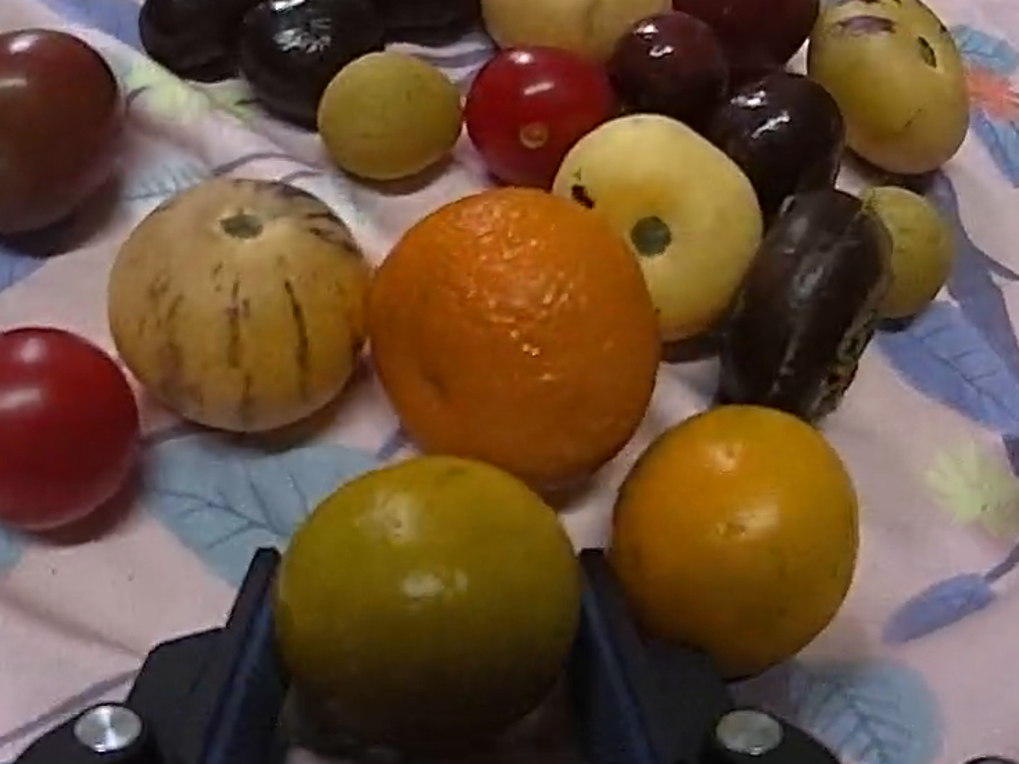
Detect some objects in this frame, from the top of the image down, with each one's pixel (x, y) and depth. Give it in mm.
1. dark purple fruit: [671, 64], 160 mm
2. red tomato: [526, 108], 156 mm
3. dark purple fruit: [786, 133], 149 mm
4. yellow apple: [691, 218], 133 mm
5. striped yellow melon: [237, 304], 118 mm
6. dark purple fruit: [804, 314], 122 mm

